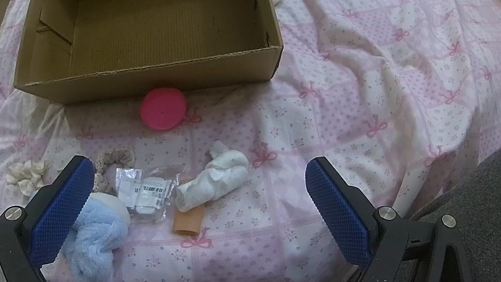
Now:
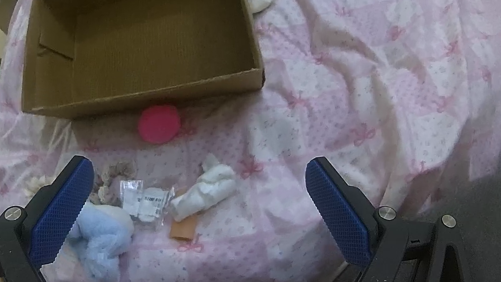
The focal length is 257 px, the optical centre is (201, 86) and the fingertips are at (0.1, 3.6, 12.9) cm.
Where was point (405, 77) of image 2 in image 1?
[412, 73]
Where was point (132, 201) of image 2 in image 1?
[129, 191]
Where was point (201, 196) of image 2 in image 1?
[211, 183]
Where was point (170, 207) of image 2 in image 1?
[175, 196]
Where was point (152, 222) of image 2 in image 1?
[152, 214]
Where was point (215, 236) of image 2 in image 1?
[225, 229]
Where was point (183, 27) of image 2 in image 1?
[190, 15]
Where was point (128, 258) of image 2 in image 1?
[122, 254]
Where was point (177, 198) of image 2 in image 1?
[185, 185]
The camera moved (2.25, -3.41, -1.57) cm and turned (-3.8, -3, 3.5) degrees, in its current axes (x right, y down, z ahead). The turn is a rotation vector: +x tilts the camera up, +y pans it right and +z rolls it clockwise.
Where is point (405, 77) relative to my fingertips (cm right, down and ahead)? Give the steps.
In image 1: (412, 73)
Lens distortion: too large to triangulate
Depth ≈ 22.7 cm
Right of the camera ≈ 23.5 cm
Down from the camera ≈ -1.1 cm
Offset = (right, down, depth) - fingertips = (23.5, -1.1, 22.7) - (0.1, 3.6, 12.9) = (23.4, -4.7, 9.8) cm
Between the fingers? no
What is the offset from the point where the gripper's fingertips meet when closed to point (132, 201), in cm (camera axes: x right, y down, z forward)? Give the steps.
In image 1: (129, 191)
Lens distortion: too large to triangulate
Depth ≈ 24.8 cm
Right of the camera ≈ -7.4 cm
Down from the camera ≈ 12.2 cm
Offset = (right, down, depth) - fingertips = (-7.4, 12.2, 24.8) - (0.1, 3.6, 12.9) = (-7.5, 8.6, 11.9) cm
Between the fingers? no
